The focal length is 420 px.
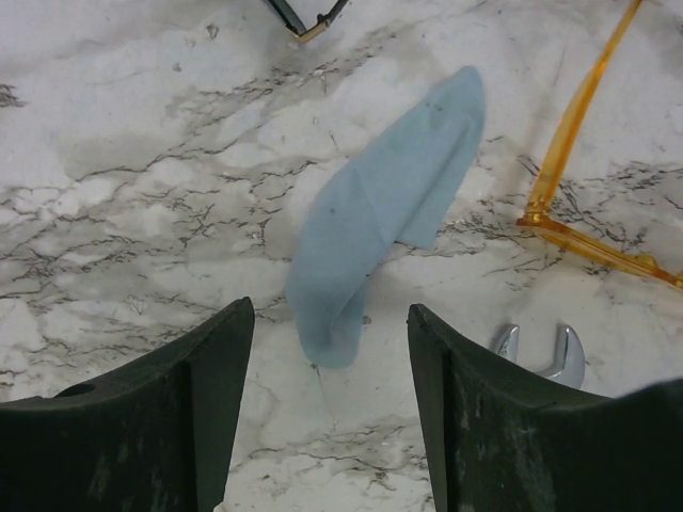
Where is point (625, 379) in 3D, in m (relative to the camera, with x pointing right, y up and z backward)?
(0.153, -0.065, -0.225)

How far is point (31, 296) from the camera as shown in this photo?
21.9 centimetres

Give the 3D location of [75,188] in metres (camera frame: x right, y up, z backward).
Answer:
(-0.140, 0.037, -0.214)

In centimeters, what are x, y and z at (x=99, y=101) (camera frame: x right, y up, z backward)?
(-12.5, 8.0, -21.1)

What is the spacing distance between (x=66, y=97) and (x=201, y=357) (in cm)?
18.8

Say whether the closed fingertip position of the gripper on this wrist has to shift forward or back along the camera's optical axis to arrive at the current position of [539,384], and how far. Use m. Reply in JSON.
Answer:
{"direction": "back", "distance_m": 0.071}

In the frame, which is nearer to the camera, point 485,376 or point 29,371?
point 485,376

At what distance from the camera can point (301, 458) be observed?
22.7 centimetres

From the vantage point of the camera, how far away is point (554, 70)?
212 millimetres

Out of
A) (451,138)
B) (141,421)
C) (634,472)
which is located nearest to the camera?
(634,472)

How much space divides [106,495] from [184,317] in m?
0.165

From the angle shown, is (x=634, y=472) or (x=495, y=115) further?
(x=495, y=115)

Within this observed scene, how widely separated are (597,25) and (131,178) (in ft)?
0.823

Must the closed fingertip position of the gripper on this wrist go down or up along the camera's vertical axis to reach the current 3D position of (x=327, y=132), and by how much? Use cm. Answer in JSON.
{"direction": "up", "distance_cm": 8.4}

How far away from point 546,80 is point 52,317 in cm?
28.6

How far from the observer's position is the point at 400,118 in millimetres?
207

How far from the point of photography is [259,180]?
0.215 meters

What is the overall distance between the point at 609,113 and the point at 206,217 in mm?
216

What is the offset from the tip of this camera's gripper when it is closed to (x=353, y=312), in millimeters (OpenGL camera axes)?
(11, -8, -71)

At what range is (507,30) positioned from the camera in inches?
8.29

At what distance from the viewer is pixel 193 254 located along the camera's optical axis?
21.8 cm

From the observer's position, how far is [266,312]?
22.0 centimetres

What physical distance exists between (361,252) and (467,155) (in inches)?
2.96

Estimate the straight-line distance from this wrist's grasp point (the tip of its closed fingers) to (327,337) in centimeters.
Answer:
7.4

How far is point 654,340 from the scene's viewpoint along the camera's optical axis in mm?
224

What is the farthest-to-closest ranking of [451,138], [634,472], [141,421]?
[451,138], [141,421], [634,472]

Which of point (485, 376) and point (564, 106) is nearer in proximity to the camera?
point (485, 376)
